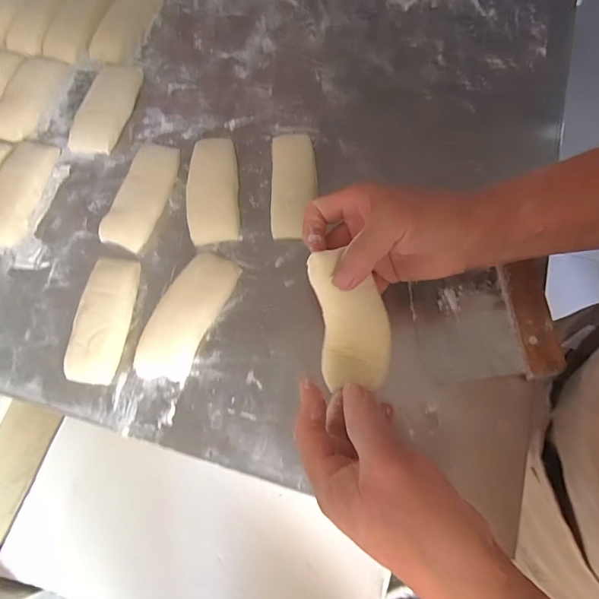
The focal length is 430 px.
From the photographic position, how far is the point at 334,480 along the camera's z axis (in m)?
0.26

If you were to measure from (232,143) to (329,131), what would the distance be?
0.10 metres

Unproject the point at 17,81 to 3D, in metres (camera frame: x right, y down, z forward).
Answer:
(-0.321, -0.247, 0.489)

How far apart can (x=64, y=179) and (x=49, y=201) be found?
0.03 meters

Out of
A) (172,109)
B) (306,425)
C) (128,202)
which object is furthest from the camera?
(172,109)

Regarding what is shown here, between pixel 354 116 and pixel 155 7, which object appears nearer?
pixel 354 116

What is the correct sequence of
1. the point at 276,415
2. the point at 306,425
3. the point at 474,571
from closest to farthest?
1. the point at 474,571
2. the point at 306,425
3. the point at 276,415

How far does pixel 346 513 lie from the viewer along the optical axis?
241mm

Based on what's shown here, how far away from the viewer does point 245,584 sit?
2.843 feet

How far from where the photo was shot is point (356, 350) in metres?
0.33

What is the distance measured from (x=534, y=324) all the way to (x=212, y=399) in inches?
11.01

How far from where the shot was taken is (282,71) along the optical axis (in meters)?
0.50

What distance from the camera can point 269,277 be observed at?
1.335 feet

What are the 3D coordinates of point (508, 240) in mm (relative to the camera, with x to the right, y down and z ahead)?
(148, -42, 305)

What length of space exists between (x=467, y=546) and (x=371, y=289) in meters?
0.17

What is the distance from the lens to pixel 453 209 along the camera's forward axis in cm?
29.8

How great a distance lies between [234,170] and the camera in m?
0.44

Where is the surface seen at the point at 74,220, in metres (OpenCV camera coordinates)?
(-0.228, -0.080, 0.437)

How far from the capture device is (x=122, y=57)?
0.52 metres

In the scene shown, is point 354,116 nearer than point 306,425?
No

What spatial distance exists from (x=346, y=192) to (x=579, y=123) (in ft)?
5.38

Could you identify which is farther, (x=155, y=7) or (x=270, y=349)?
(x=155, y=7)

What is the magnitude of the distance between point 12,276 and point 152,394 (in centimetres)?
19.3
